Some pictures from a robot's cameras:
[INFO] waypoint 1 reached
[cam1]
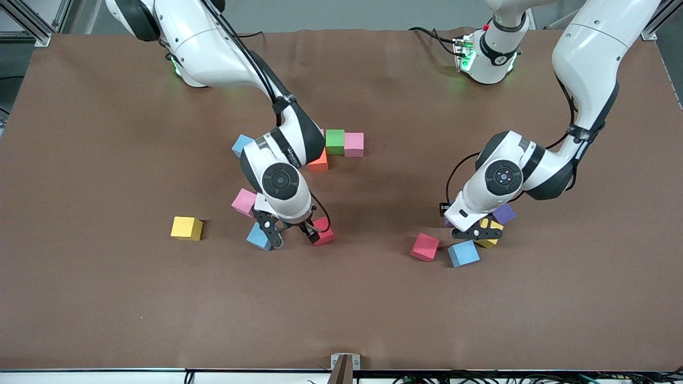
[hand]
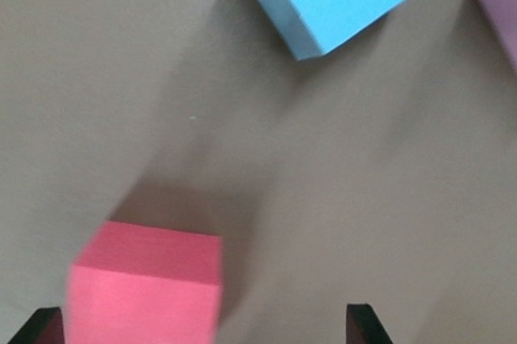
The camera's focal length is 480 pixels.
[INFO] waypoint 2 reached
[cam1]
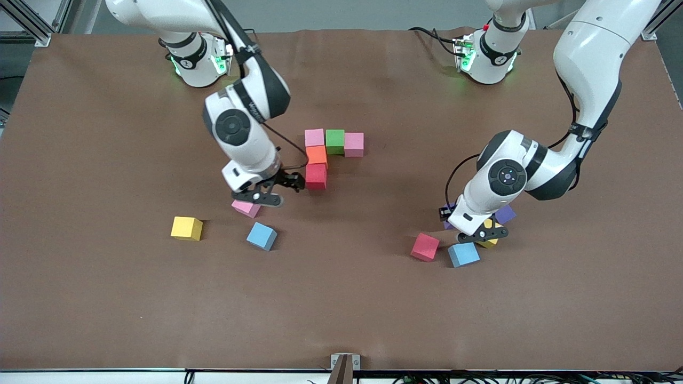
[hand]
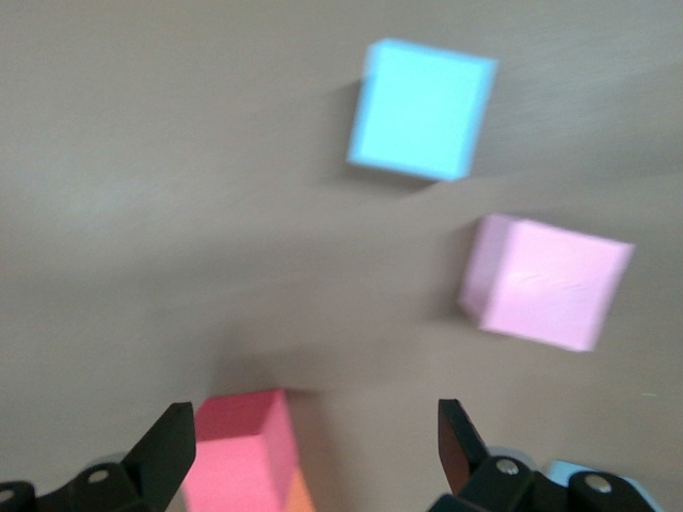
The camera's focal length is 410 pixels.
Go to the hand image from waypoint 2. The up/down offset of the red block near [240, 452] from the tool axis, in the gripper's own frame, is 0.070 m down.
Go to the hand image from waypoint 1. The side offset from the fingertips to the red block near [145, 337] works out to 0.026 m to the left.
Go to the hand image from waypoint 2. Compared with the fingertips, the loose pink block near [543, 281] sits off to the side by 0.121 m to the right.
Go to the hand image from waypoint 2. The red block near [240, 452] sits 0.251 m from the camera.
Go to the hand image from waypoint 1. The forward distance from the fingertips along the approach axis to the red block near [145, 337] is 0.027 m.
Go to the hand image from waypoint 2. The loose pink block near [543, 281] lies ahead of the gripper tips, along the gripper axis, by 0.065 m.
